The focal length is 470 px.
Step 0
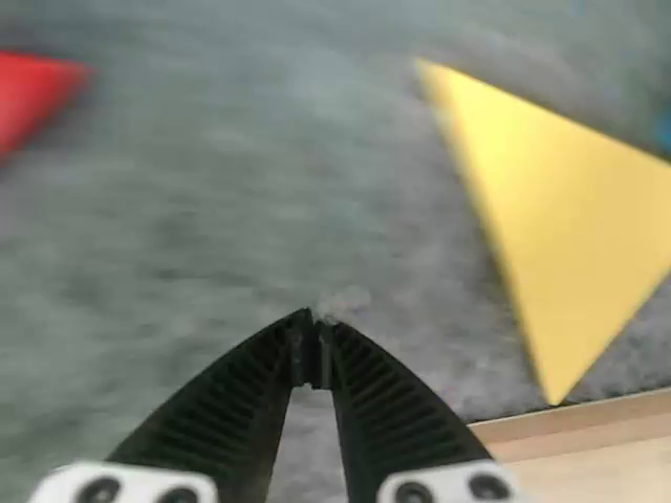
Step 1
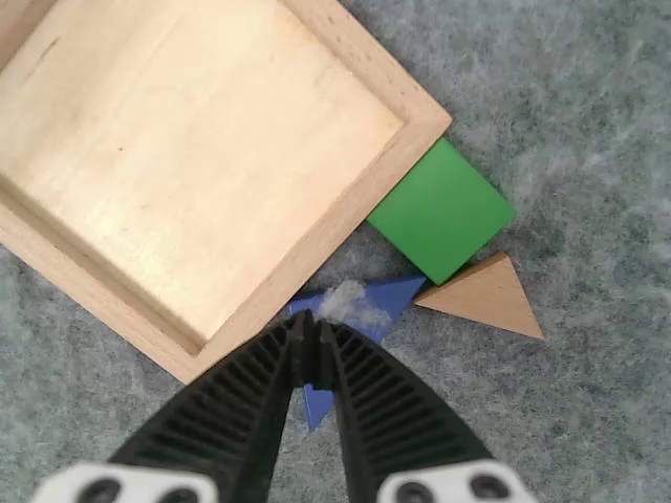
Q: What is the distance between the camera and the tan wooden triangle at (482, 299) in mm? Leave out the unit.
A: 163
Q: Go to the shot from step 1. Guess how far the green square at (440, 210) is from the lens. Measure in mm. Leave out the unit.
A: 159
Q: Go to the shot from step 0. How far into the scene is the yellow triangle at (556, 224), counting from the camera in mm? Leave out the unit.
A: 128
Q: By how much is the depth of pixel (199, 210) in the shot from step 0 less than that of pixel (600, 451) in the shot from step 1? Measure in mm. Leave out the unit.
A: 57
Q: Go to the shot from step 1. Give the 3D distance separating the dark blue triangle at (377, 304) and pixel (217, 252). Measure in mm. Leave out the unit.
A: 58
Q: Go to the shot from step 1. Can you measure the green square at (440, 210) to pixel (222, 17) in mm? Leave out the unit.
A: 94
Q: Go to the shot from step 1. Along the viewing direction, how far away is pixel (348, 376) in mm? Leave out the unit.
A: 105
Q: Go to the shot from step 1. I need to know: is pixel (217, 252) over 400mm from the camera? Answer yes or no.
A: no
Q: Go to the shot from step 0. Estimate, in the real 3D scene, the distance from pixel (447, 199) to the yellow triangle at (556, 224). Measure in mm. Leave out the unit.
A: 30
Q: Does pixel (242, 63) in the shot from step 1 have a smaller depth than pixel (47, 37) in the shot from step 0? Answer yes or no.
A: no
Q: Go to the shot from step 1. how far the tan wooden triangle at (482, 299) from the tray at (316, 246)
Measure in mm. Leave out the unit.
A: 60
